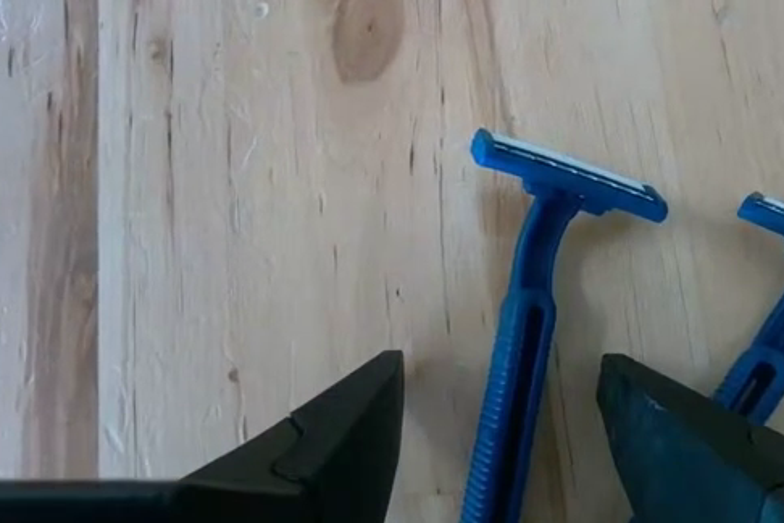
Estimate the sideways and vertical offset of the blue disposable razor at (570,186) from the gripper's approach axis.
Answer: It's 0.5 inches to the right and 1.6 inches up.
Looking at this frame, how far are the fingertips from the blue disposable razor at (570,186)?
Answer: Estimated at 1.7 inches.
